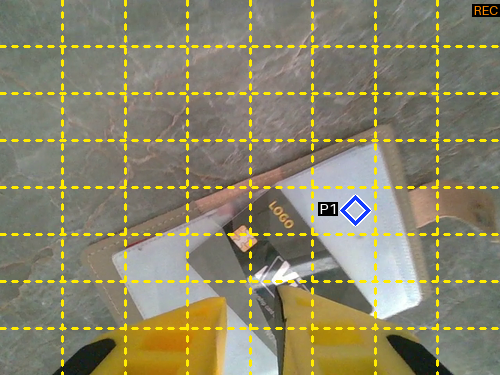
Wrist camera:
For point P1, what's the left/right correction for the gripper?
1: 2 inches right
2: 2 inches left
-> 1: 2 inches right
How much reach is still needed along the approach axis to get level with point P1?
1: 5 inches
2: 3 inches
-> 2: 3 inches
